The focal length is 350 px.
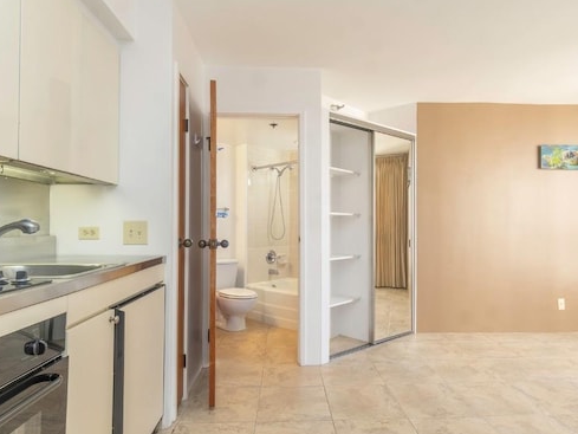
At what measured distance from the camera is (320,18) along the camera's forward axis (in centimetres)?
218

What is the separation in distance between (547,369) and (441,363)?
2.56 feet

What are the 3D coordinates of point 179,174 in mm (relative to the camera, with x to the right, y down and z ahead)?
(-628, -243, 2069)

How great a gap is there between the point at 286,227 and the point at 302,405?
301 centimetres

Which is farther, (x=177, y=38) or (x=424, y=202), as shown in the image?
(x=424, y=202)

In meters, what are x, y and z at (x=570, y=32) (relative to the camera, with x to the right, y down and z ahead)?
(1.86, -1.21, 2.26)

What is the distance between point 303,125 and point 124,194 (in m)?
1.46

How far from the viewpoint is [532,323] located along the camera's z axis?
354 cm

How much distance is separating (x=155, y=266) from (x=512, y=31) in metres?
2.63

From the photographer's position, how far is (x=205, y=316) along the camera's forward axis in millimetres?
2804

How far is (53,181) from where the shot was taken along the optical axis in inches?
73.1

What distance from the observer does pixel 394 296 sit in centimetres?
345

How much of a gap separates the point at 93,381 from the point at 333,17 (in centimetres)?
222

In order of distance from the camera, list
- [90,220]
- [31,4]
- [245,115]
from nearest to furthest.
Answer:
[31,4], [90,220], [245,115]

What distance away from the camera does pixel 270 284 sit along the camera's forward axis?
447 centimetres

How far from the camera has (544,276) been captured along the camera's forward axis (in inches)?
140

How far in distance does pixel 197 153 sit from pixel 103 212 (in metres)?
0.90

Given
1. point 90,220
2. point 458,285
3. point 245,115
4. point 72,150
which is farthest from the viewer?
point 458,285

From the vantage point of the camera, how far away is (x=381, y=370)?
8.70 ft

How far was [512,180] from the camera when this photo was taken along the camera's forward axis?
11.8 ft

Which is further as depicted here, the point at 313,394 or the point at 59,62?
the point at 313,394

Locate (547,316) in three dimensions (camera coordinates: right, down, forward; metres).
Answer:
(2.70, 1.03, 3.54)
